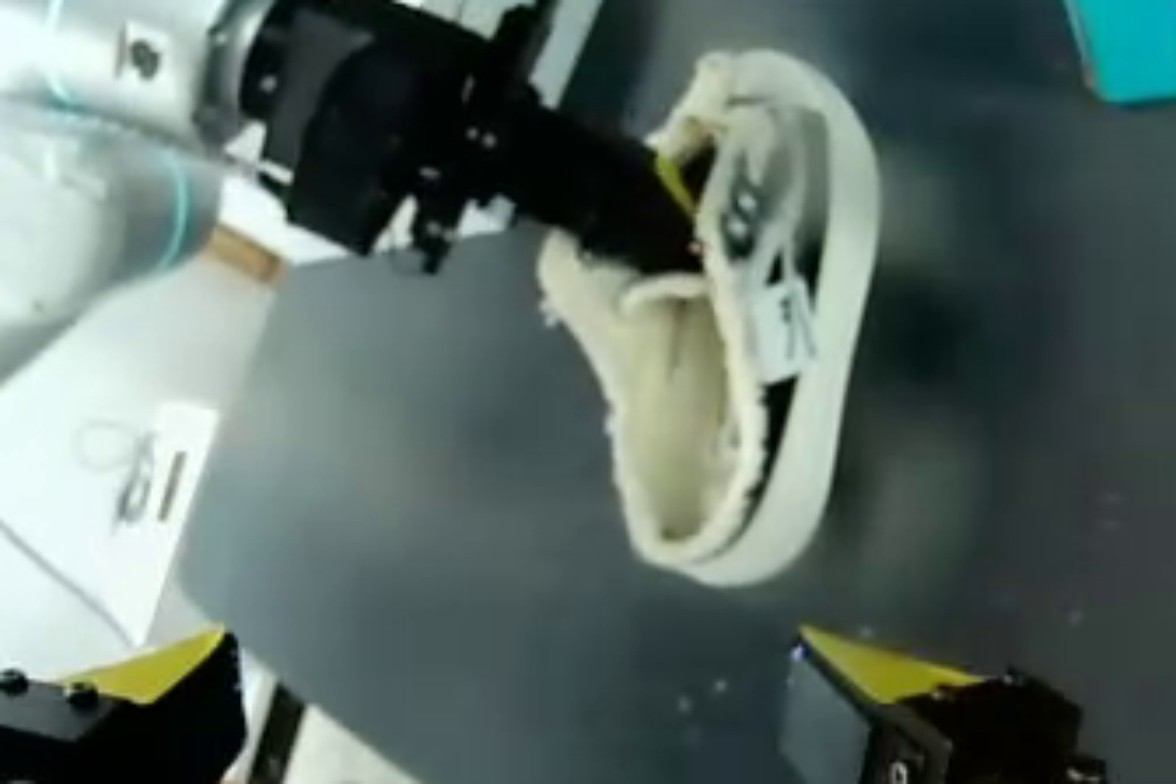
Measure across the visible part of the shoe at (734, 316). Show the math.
True size ≈ 13.5 cm
Edge pixels: (540, 278), (856, 341)
Size in pixels = sqrt((856 - 540)^2 + (341 - 278)^2) = 322 px
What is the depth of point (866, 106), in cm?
33.8
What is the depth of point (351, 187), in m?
0.22
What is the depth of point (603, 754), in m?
0.30
